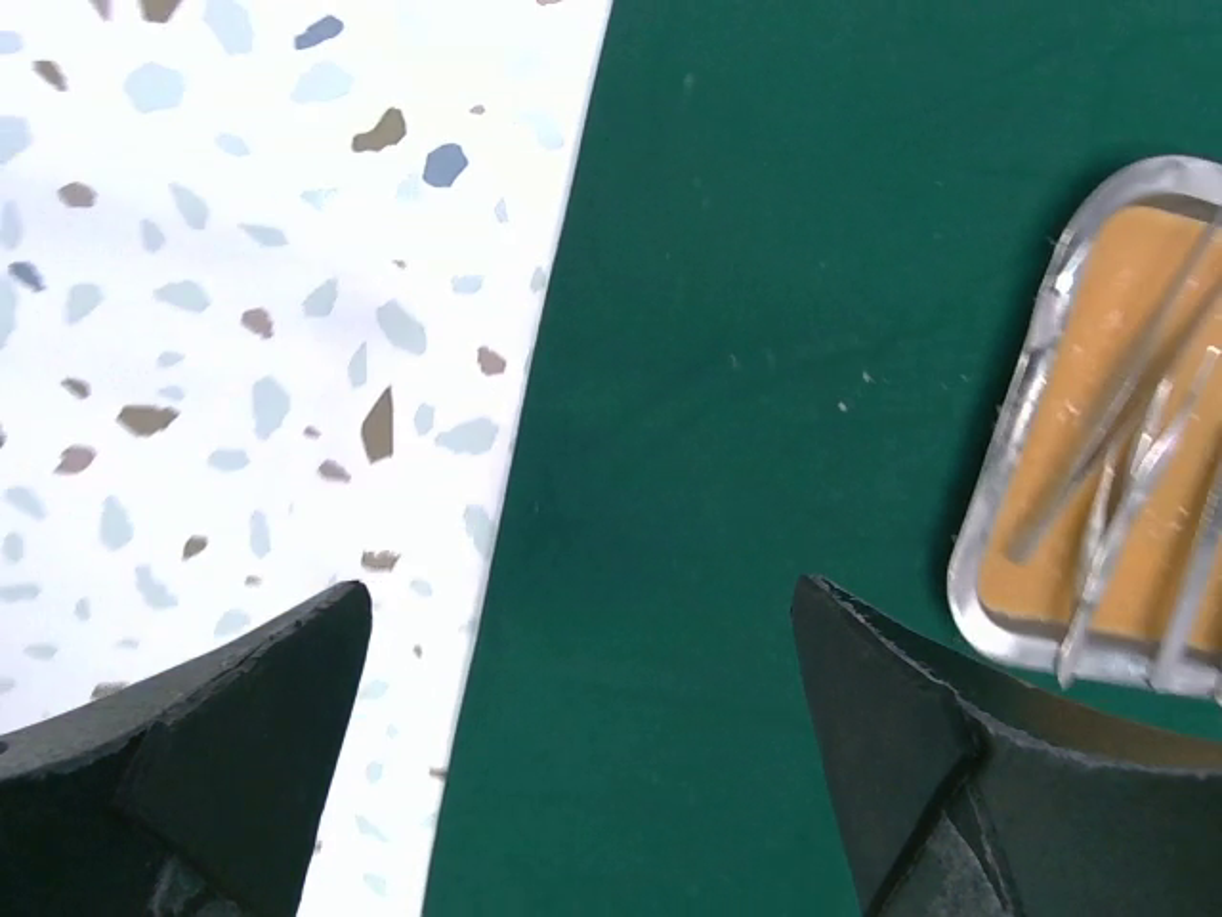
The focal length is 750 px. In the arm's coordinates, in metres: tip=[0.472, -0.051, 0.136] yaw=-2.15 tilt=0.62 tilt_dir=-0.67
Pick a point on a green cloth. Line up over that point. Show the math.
Green cloth: pixel (825, 195)
Going straight down, the gripper lands at: (575, 459)
Offset right in the image ~ 0.085 m
Offset up in the image ~ 0.091 m
Image right, in the arm's axes = (cos(yaw), sin(yaw)) = (cos(-2.15), sin(-2.15)) = (-0.547, -0.837)
Image up, in the arm's axes = (-sin(yaw), cos(yaw)) = (0.837, -0.547)
Move = offset right * image right + offset up * image up = 0.085 * (-0.547, -0.837) + 0.091 * (0.837, -0.547) = (0.030, -0.121) m
Goal = tip + move = (0.472, -0.051) + (0.030, -0.121) = (0.502, -0.172) m
Distance to move = sqrt(0.030**2 + (-0.121)**2) = 0.125 m
Lined up before the move (within 0.02 m)? 0.125 >= 0.02, so no
